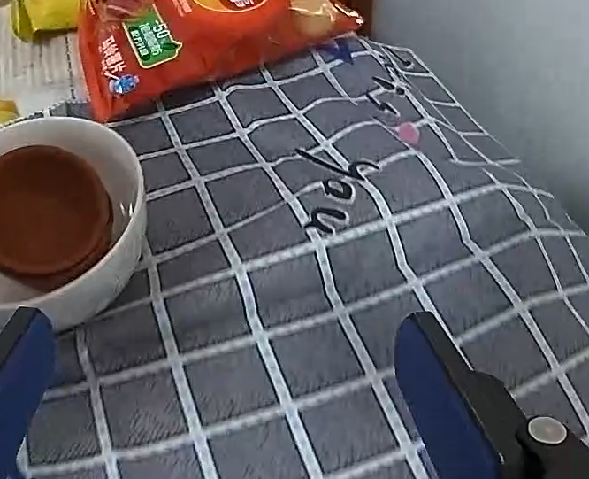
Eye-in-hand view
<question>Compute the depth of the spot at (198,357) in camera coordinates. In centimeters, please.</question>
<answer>25.7</answer>
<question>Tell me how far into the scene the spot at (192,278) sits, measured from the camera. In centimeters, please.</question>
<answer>27.0</answer>
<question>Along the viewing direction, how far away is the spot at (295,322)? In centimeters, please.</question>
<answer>27.2</answer>
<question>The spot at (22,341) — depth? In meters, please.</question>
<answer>0.094</answer>
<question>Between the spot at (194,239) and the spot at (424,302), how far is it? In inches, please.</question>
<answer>5.1</answer>
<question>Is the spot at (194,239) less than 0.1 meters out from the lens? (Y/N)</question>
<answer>N.</answer>
